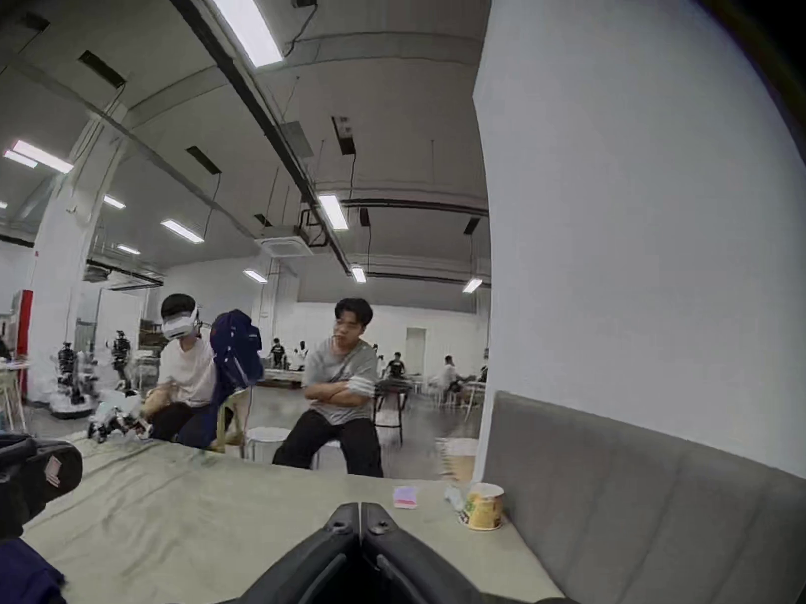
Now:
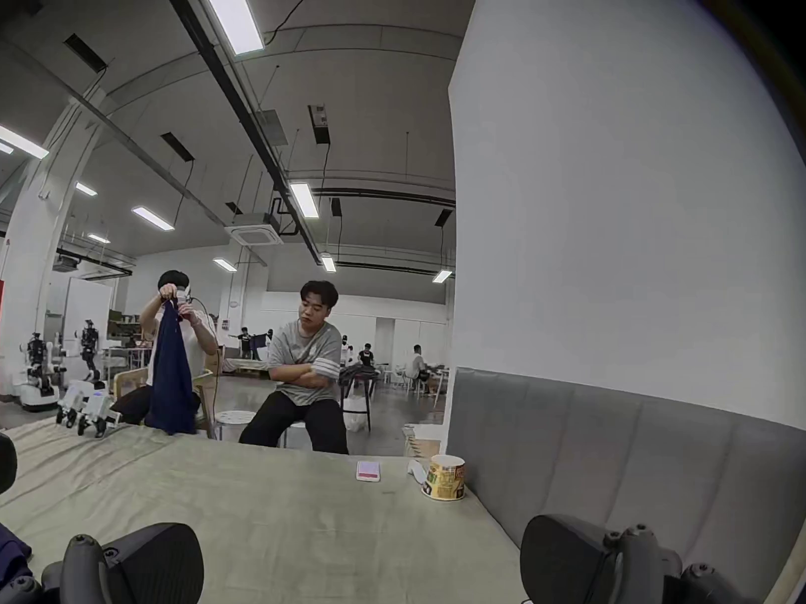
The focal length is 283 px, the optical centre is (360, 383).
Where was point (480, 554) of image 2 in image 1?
[517, 587]
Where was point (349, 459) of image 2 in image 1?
[386, 484]
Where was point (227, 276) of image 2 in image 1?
[258, 288]
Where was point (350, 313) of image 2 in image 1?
[380, 323]
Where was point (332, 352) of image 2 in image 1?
[368, 371]
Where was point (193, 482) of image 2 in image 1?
[230, 508]
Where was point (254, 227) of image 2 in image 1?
[284, 239]
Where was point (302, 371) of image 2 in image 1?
[337, 389]
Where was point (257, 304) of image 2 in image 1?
[288, 314]
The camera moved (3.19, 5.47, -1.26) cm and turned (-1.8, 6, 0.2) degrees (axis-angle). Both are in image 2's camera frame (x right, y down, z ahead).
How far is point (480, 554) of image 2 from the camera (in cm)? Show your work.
Same point in image 1: (517, 587)
Lens distortion: too large to triangulate
Depth ≈ 50.2 cm
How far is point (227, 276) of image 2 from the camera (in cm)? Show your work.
Same point in image 1: (258, 288)
Lens distortion: too large to triangulate
Depth ≈ 818.4 cm
